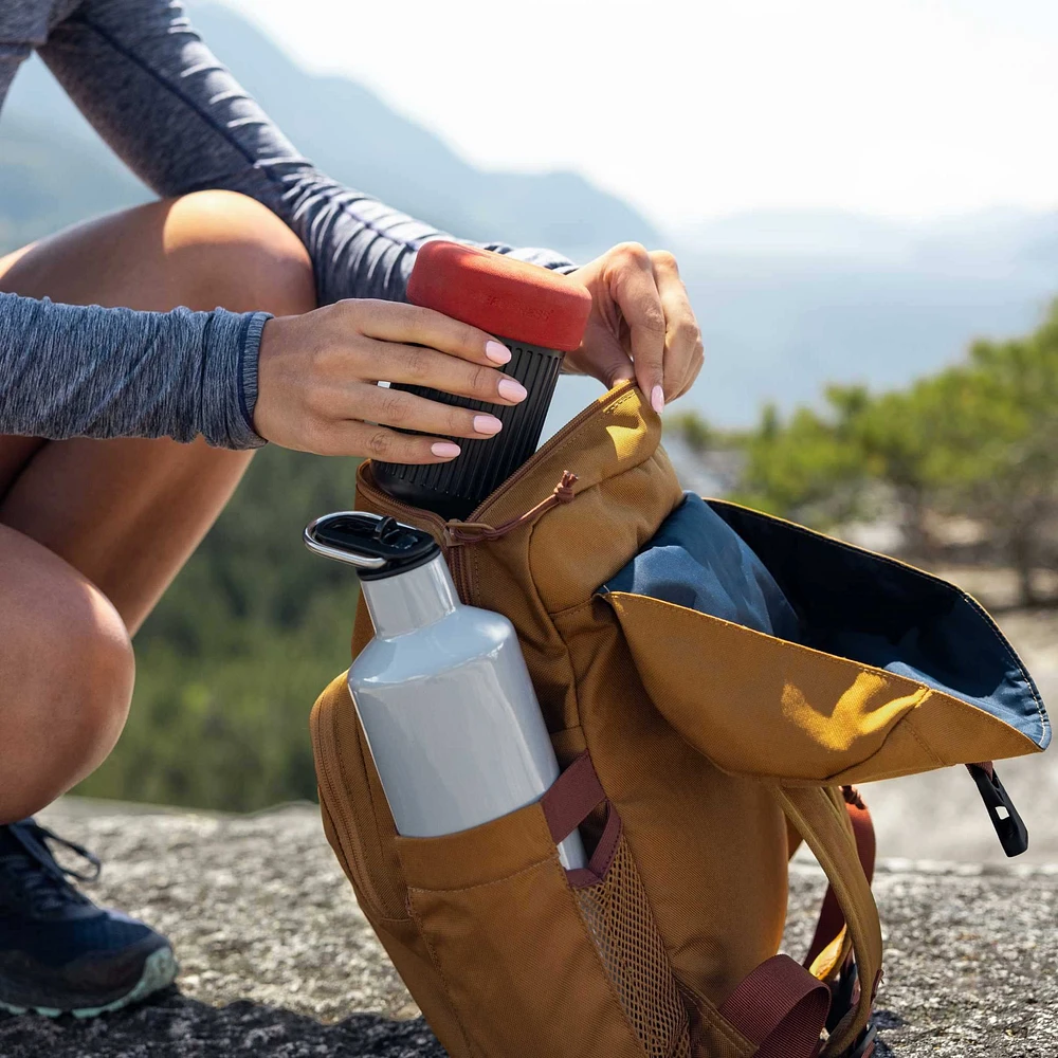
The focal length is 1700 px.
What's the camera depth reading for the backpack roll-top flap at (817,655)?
84.5cm.
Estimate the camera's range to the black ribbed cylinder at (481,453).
88.1cm.
